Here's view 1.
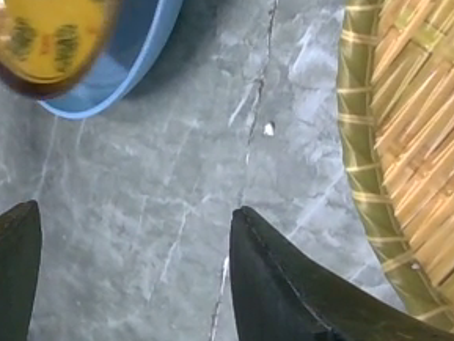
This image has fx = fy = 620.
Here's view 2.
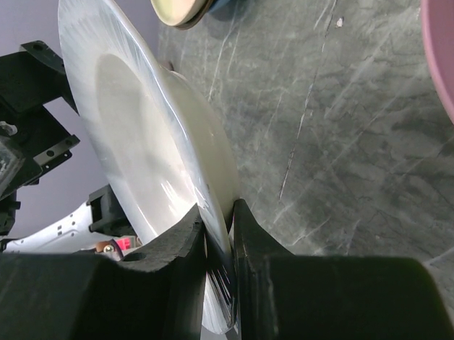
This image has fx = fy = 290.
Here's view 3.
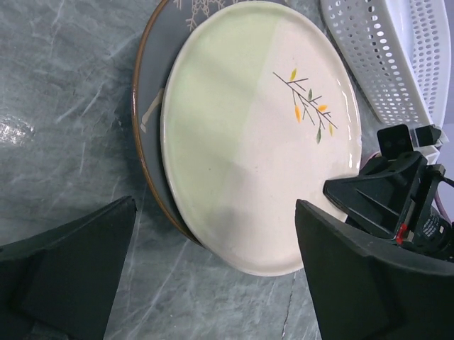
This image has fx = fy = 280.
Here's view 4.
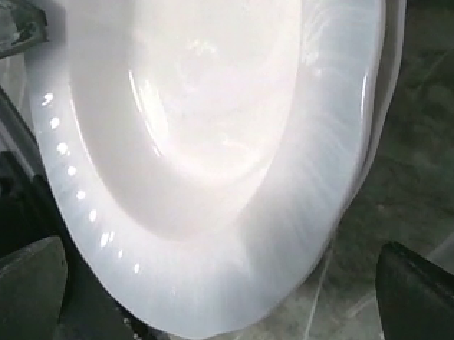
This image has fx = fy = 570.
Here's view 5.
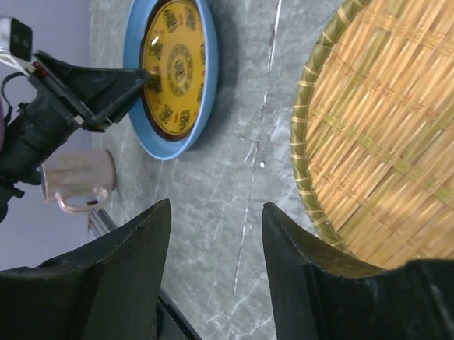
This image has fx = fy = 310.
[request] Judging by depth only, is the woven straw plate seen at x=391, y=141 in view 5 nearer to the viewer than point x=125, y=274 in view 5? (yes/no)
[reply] no
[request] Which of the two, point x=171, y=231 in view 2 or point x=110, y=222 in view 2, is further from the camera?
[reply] point x=110, y=222 in view 2
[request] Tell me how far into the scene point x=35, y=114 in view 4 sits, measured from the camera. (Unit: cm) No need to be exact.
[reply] 27 centimetres
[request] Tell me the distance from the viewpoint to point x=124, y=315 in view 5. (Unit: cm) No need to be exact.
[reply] 8 centimetres
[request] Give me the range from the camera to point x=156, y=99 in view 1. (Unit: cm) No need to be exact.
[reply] 31 centimetres
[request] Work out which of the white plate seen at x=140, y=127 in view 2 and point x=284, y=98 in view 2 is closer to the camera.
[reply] the white plate seen at x=140, y=127 in view 2
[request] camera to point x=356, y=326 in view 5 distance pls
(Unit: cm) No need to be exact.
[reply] 5 centimetres
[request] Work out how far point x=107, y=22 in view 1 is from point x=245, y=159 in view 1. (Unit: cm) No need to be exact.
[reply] 8 centimetres
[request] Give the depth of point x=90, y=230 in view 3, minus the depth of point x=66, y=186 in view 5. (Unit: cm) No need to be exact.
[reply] -42 centimetres
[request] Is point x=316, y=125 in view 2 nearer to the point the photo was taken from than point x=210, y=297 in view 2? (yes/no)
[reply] no
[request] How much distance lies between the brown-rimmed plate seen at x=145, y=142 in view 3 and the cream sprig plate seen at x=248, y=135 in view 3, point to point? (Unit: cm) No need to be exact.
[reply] 9 centimetres
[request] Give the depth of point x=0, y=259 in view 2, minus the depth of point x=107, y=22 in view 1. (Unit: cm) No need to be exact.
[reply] -21 centimetres
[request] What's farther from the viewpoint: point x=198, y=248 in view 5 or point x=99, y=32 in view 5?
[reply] point x=99, y=32 in view 5
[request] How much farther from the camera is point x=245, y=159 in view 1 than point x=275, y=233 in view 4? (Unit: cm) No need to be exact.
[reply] 12 centimetres
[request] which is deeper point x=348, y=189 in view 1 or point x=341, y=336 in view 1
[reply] point x=348, y=189 in view 1
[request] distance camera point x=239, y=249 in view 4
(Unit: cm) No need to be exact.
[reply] 16 centimetres
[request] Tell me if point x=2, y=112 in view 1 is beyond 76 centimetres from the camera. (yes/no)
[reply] no
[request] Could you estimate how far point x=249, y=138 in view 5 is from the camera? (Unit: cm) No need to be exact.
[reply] 27 centimetres
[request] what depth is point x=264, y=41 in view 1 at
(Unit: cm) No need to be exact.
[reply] 25 centimetres
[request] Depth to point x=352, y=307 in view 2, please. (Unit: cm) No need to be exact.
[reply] 3 centimetres
